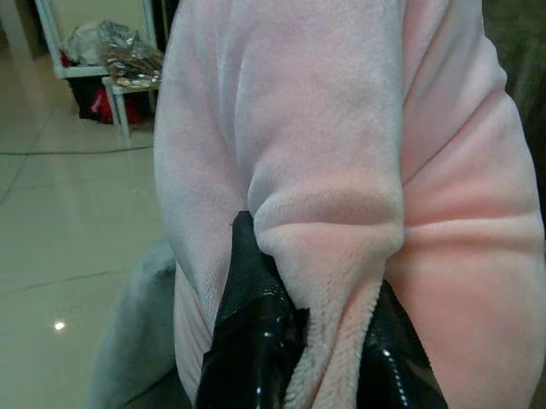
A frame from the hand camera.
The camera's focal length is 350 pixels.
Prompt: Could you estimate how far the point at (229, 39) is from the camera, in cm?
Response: Looks like 9.5 cm.

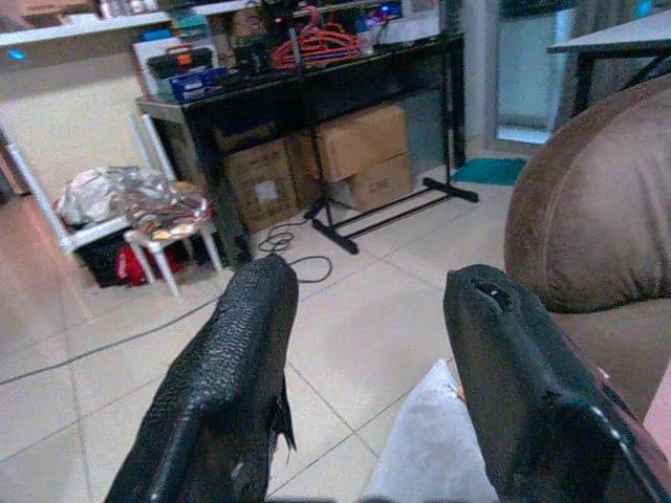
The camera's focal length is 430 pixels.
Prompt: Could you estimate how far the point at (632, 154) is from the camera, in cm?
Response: Looks like 64.6 cm.

